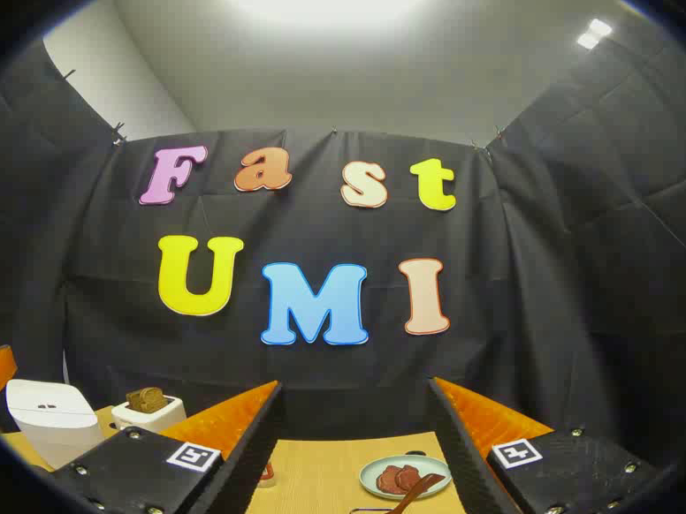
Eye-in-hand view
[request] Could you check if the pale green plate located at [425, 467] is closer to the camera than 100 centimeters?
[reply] Yep
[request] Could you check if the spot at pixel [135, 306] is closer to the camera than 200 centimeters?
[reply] Yep
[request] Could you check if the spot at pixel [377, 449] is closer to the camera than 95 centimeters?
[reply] Yep
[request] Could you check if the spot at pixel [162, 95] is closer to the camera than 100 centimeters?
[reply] Nope
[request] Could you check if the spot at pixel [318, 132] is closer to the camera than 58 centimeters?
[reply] Nope
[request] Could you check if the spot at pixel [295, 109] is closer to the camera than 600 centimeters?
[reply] Yep
